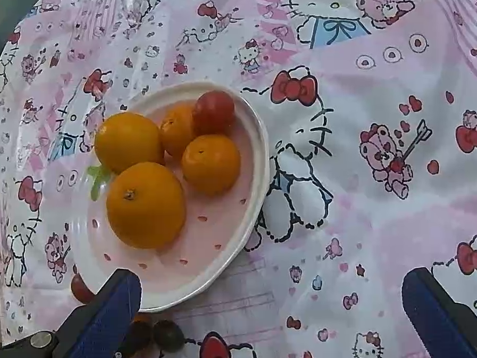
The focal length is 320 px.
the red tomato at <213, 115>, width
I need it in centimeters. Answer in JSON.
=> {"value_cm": 3.2}
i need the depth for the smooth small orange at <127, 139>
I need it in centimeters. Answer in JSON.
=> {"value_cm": 23.5}
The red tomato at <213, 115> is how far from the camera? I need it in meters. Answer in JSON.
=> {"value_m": 0.226}
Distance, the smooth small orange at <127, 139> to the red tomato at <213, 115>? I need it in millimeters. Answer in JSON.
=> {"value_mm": 74}
